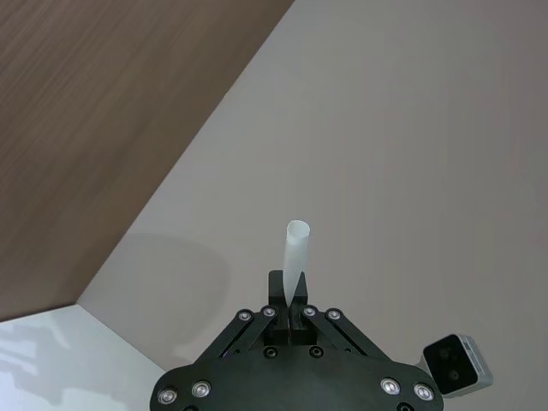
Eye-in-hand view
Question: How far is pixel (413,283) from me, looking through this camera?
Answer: 68.8 cm.

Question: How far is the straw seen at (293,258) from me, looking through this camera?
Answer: 15.3 cm.

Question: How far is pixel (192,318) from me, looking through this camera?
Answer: 73.7 cm.

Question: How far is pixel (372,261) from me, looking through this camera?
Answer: 70.0 cm.

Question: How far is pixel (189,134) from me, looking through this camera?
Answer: 73.7 cm.

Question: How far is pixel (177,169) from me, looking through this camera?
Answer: 76.2 cm.

